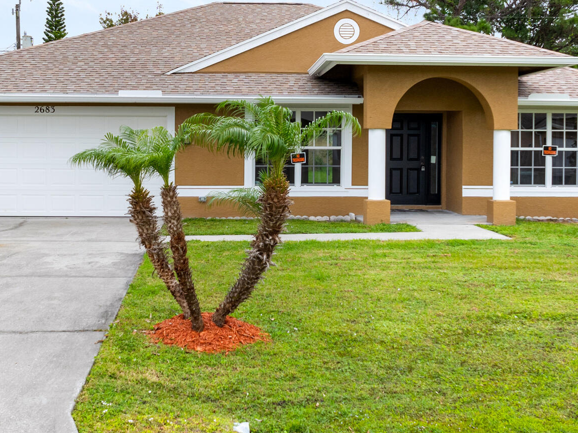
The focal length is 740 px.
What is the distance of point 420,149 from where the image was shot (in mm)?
16312

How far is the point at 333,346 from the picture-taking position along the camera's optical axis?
230 inches

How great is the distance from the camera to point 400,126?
16.2 meters

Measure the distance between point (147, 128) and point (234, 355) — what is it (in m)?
9.99

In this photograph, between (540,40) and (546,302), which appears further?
(540,40)

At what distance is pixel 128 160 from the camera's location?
224 inches

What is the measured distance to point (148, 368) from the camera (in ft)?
17.2

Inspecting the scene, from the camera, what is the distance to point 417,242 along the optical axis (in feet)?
37.1

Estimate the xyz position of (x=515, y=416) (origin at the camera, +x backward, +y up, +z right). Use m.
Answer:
(-4.43, -1.19, 1.34)

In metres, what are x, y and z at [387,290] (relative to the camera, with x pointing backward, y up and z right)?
(-7.85, -0.78, 1.04)

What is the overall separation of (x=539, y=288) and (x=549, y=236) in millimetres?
4649

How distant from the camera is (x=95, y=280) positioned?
8365mm

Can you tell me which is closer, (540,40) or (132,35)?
(132,35)

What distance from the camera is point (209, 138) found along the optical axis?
601 centimetres

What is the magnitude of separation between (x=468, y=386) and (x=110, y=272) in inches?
204

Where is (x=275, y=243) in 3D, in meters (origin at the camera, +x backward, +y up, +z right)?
(-5.91, -0.22, -0.11)

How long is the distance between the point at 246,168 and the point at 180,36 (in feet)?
15.8

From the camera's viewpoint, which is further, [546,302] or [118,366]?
[546,302]

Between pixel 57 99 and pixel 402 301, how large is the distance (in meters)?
9.25

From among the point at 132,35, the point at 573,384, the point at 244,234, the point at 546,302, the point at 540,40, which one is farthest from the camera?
the point at 540,40

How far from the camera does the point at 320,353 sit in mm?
5658

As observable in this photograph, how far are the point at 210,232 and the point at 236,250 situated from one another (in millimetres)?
2230

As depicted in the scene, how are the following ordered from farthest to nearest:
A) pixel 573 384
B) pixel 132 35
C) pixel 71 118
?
pixel 132 35
pixel 71 118
pixel 573 384
